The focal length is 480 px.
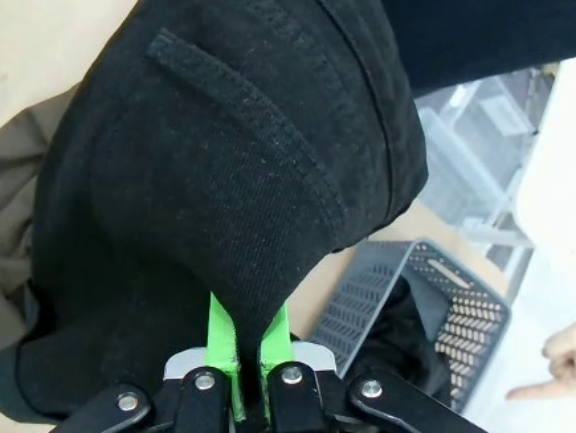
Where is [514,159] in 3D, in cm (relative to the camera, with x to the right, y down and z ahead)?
(102.7, -25.0, 201.1)

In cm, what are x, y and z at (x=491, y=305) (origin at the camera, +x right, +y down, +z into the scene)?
(29.7, 13.0, 65.3)

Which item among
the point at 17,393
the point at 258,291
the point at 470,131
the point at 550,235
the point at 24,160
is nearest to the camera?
the point at 258,291

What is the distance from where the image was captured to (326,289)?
64.9 cm

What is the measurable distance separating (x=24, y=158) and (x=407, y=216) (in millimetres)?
523

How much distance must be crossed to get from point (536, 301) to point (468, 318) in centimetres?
139.8

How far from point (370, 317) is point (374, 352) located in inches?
1.82

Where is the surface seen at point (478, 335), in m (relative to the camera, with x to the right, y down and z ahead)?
(0.279, 0.175, 0.654)

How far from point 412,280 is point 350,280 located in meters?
0.124

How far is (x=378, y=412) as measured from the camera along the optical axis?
93 millimetres

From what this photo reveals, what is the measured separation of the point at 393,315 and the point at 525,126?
1.665m

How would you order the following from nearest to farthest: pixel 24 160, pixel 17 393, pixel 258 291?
pixel 258 291, pixel 17 393, pixel 24 160

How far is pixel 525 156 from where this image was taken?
2.033 m

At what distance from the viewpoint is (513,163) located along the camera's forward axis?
2.008 metres

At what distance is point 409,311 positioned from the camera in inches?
21.92

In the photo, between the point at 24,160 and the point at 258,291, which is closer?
the point at 258,291

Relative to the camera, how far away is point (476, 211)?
1882mm

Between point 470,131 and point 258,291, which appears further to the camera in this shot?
point 470,131

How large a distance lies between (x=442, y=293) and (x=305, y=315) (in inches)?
9.31

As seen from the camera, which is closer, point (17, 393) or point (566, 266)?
point (17, 393)

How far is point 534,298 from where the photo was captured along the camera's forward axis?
185.2cm

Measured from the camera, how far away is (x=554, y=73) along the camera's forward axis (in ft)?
6.971

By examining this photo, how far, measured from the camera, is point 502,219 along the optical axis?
6.407ft
